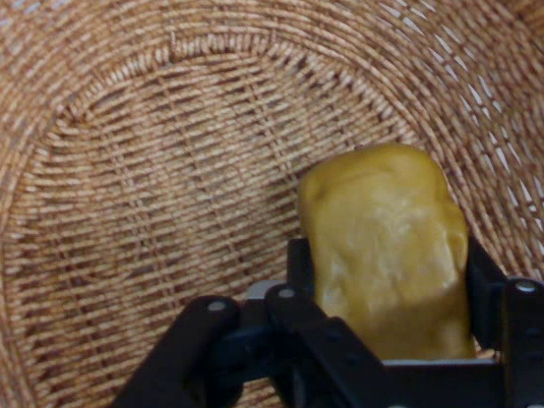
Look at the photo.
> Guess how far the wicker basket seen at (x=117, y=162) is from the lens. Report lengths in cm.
about 23.4 cm
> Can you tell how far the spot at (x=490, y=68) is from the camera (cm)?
about 20.1 cm
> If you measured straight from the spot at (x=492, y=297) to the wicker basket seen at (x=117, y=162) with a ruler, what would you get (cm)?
about 14.7 cm
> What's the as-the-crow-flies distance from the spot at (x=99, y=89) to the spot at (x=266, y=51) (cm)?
about 6.7 cm
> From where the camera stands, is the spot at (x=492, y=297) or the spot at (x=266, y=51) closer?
the spot at (x=492, y=297)
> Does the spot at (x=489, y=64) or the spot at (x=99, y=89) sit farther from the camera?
the spot at (x=99, y=89)
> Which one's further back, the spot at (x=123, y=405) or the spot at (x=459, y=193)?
the spot at (x=459, y=193)
